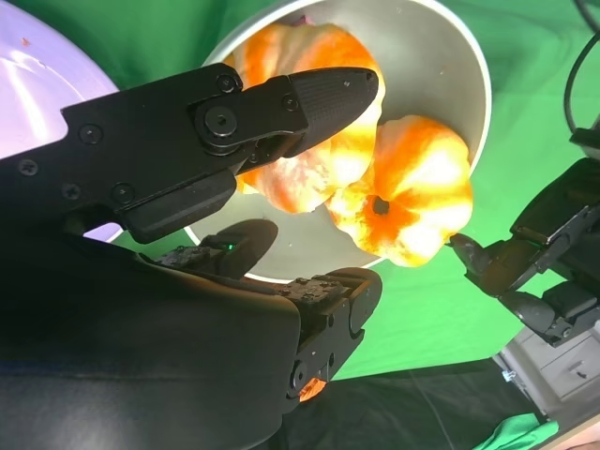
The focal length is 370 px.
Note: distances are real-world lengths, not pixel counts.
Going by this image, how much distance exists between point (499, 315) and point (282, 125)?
2.256 feet

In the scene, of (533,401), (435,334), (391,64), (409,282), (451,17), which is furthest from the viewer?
(533,401)

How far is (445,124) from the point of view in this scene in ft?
0.86

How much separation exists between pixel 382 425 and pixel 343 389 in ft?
0.42

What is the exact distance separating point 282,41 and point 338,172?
0.251 feet

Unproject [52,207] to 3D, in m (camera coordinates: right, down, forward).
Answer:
(-0.045, -0.003, 0.064)

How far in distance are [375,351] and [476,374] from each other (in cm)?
68.8

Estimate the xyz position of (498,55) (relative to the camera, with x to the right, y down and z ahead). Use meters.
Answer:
(0.168, -0.146, 0.312)

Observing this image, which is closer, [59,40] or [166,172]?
[166,172]

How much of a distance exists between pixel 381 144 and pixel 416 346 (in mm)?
488

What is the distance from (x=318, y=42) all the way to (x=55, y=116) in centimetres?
18.6

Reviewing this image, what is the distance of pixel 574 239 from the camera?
24.0 cm

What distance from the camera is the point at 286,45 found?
0.633ft

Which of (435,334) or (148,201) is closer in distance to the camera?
(148,201)

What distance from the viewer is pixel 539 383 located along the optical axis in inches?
72.31

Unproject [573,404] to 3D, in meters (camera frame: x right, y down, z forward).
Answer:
(1.275, 0.857, 1.709)

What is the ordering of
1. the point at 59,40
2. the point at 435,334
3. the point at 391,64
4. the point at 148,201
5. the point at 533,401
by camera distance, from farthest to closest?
the point at 533,401 > the point at 435,334 > the point at 391,64 > the point at 59,40 > the point at 148,201

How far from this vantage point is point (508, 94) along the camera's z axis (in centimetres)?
34.1

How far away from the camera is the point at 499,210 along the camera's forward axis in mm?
454

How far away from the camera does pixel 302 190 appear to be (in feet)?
0.70

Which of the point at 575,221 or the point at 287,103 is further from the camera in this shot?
the point at 575,221

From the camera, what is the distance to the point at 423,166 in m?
0.24

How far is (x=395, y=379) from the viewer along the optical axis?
3.396 feet
